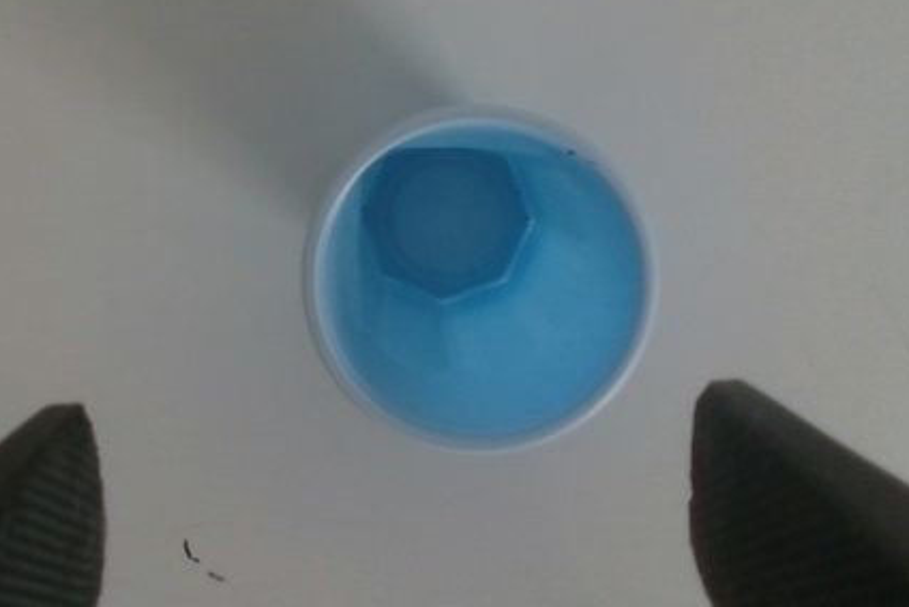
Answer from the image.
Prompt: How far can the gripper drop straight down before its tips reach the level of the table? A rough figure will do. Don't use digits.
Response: Sixteen centimetres

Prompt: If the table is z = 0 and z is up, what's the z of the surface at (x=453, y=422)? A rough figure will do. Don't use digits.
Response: Eight centimetres

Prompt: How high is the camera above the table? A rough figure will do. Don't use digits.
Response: Twenty-seven centimetres

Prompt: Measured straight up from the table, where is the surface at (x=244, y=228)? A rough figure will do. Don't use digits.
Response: Zero centimetres

